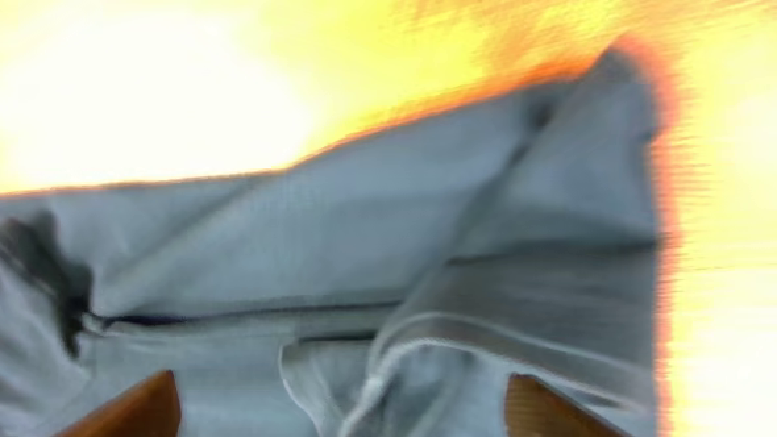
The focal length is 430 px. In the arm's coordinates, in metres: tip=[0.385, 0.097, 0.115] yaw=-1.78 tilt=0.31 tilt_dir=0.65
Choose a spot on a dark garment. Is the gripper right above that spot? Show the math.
Dark garment: at (343, 288)
Going straight down, the gripper lands at: (412, 248)
Offset right in the picture ≈ -0.036 m
Offset up in the picture ≈ -0.026 m
Picture right, in the arm's axes = (cos(yaw), sin(yaw)) = (cos(-1.78), sin(-1.78)) = (-0.208, -0.978)
Picture up, in the arm's axes = (-sin(yaw), cos(yaw)) = (0.978, -0.208)
Move = offset right × picture right + offset up × picture up = -0.036 × (-0.208, -0.978) + (-0.026) × (0.978, -0.208) = (-0.018, 0.041) m
Goal = tip + move = (0.385, 0.097) + (-0.018, 0.041) = (0.367, 0.138) m
Distance to move = √((-0.018)² + 0.041²) = 0.045 m
Lined up (within 0.02 m)? 0.045 ≥ 0.02, so no
